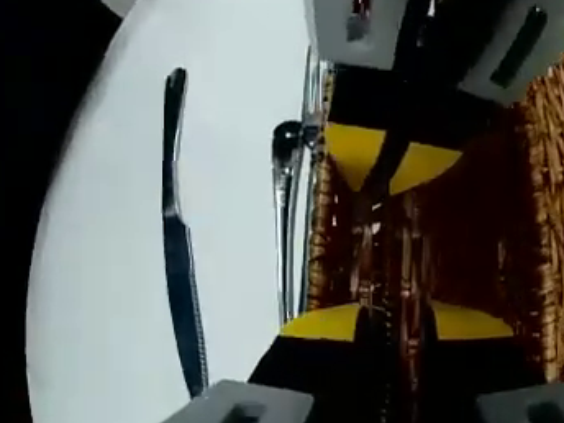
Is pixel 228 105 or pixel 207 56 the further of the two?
pixel 207 56

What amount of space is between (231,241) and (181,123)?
95mm

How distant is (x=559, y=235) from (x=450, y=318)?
0.09 meters

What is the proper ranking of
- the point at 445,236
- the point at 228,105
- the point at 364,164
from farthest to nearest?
the point at 228,105 > the point at 445,236 > the point at 364,164

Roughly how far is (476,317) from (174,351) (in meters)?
0.16

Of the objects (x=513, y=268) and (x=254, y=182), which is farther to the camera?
(x=254, y=182)

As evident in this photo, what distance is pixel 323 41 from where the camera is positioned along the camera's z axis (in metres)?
0.08

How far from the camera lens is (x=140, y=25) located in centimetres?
29.9

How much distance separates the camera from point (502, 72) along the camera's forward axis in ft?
0.26

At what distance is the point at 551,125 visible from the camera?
143 millimetres

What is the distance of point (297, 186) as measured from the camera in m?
0.19

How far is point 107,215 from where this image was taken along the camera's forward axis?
229mm

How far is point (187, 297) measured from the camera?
190 mm

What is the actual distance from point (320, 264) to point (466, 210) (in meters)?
0.08

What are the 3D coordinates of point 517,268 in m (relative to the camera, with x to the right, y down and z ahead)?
(0.097, 0.028, 0.121)

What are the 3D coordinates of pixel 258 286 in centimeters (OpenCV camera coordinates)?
(-1.4, 3.9, 17.9)

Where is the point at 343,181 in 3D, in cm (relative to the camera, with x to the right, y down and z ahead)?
(2.7, -1.3, 14.7)

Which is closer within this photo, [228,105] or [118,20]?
[228,105]

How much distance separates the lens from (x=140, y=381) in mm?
185

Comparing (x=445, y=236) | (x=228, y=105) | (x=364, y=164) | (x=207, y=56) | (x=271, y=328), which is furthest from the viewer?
(x=207, y=56)

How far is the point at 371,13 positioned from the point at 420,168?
0.06 metres

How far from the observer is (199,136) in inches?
8.71

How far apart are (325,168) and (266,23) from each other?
16.8 centimetres
